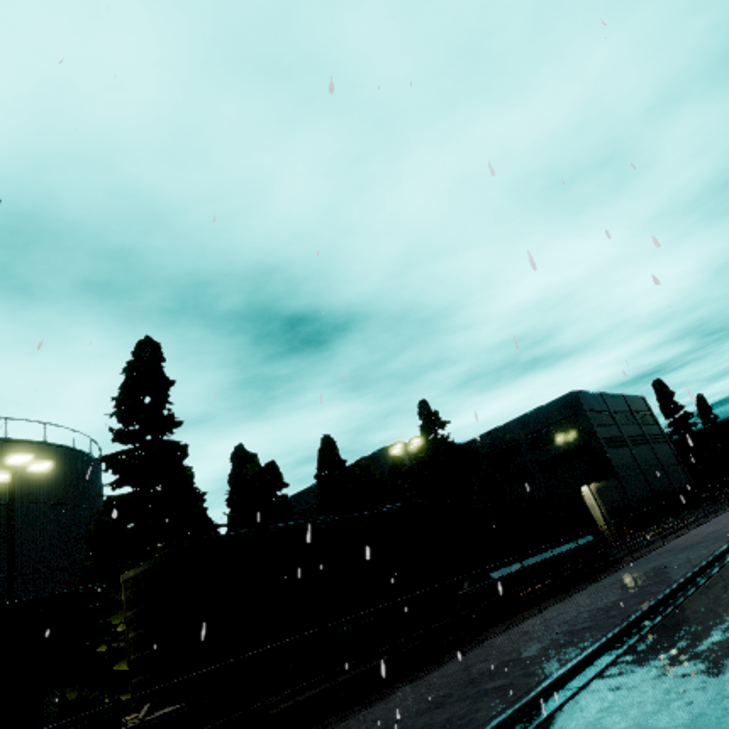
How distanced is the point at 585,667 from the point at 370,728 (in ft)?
15.7

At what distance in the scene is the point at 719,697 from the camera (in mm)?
8870

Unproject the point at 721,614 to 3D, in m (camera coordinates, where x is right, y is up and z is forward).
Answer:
(8.37, -5.79, 13.90)

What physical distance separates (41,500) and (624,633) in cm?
2555

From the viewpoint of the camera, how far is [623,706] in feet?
32.4

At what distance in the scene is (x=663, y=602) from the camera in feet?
55.2

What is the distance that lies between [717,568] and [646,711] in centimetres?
1355

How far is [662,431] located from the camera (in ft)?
259

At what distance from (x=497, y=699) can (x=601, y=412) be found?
198ft

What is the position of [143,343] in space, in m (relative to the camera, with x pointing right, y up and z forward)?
(-11.98, 1.22, 28.90)

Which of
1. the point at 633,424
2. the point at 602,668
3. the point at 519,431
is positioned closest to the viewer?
the point at 602,668

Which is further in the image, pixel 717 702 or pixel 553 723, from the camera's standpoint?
pixel 553 723

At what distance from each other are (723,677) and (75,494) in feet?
95.3

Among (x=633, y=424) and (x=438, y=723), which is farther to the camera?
(x=633, y=424)

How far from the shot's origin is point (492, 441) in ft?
230

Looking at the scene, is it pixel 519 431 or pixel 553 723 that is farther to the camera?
pixel 519 431

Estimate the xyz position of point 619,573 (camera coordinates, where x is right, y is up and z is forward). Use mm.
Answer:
(11483, -9316, 26358)

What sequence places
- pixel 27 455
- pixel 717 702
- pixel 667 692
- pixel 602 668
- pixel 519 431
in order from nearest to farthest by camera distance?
pixel 717 702
pixel 667 692
pixel 602 668
pixel 27 455
pixel 519 431

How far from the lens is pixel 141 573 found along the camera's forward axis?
611 inches

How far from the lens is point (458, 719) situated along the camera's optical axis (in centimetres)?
1113

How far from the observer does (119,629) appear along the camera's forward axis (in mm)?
22199

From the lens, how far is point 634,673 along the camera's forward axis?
37.6 feet

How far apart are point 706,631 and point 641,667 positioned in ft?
7.28
